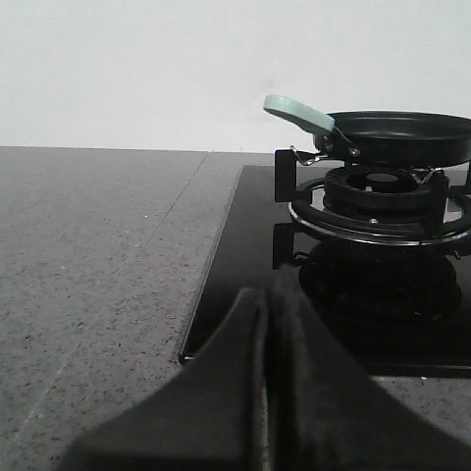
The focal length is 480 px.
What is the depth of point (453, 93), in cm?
70.0
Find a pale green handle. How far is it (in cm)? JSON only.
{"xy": [313, 122], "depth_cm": 36.4}
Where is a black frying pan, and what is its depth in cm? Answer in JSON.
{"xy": [453, 146], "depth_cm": 38.1}
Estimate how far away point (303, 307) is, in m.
0.108
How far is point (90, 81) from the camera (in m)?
0.701
